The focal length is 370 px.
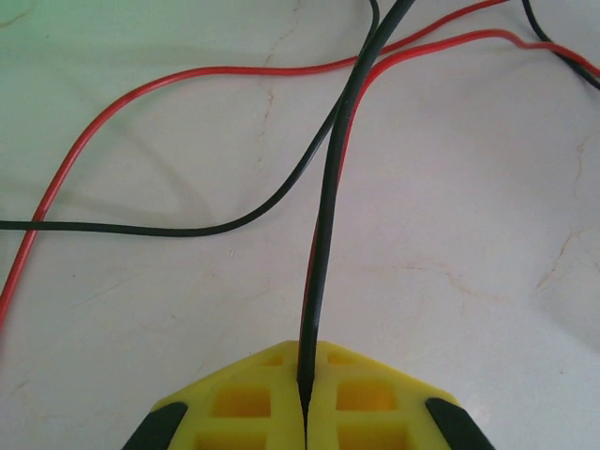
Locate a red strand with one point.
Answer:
(206, 71)

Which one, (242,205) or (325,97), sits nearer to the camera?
(242,205)

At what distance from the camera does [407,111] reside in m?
0.177

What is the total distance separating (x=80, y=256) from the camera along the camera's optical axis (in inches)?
5.30

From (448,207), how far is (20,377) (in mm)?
178

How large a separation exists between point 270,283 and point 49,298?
3.10 inches

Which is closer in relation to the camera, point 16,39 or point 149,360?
point 149,360

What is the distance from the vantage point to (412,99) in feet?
0.589

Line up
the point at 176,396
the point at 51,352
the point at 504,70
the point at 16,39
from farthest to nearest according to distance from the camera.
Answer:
the point at 504,70 → the point at 16,39 → the point at 51,352 → the point at 176,396

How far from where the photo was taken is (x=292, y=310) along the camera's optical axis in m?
0.144

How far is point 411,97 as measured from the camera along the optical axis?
180 mm

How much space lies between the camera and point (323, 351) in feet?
0.276

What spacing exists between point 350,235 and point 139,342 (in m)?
0.091

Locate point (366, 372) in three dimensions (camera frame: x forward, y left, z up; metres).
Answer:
(0.073, -0.013, -0.030)

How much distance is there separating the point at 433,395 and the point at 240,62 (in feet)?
0.507

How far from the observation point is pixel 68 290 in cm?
13.1

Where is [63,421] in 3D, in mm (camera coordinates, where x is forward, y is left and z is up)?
(121, 79, -65)

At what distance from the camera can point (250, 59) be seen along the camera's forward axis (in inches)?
6.63

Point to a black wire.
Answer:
[326,216]
